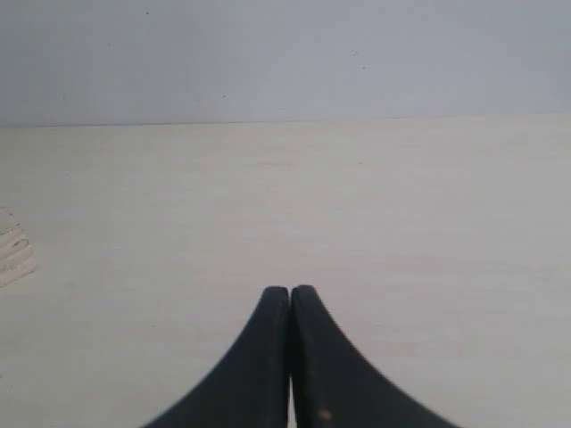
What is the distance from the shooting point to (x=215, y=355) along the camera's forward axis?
33.2 centimetres

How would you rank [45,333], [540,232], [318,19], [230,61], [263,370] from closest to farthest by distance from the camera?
[263,370]
[45,333]
[540,232]
[318,19]
[230,61]

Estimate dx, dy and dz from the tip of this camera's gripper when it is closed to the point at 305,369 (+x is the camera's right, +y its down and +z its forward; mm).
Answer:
(2, -3, -41)

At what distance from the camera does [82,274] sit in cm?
41.5

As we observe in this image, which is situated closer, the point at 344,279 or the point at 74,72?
the point at 344,279

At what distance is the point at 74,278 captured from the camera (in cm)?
41.0

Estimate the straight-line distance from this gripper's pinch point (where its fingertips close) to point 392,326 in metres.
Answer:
0.252

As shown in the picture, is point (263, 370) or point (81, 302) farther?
point (81, 302)

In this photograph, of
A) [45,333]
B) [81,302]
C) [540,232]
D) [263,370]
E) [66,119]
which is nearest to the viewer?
[263,370]

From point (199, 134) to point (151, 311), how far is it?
36.2 cm

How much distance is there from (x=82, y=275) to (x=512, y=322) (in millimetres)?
373

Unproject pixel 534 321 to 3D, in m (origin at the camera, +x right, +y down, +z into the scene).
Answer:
(0.196, 0.097, 0.347)

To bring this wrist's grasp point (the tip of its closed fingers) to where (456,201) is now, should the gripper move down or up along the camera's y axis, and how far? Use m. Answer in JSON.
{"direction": "up", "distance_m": 0.029}

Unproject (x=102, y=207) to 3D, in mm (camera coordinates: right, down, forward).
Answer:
(-209, 12, 509)

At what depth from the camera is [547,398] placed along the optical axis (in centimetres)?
29.2

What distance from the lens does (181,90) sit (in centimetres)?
68.9

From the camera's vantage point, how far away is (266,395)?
0.224 feet

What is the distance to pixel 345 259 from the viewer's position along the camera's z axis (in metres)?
0.419

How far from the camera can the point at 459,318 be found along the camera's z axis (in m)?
0.352

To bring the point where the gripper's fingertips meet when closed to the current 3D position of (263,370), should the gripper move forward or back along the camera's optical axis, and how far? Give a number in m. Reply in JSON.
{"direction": "back", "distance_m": 0.044}

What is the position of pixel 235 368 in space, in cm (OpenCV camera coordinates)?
(-0.8, 3.0, 7.7)

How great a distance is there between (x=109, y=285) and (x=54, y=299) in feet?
0.149

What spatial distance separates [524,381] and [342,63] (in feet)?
1.571

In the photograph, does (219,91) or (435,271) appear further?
(219,91)

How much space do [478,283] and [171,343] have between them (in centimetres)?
26.1

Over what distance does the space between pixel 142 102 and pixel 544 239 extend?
1.914ft

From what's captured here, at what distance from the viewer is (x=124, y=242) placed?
45.3cm
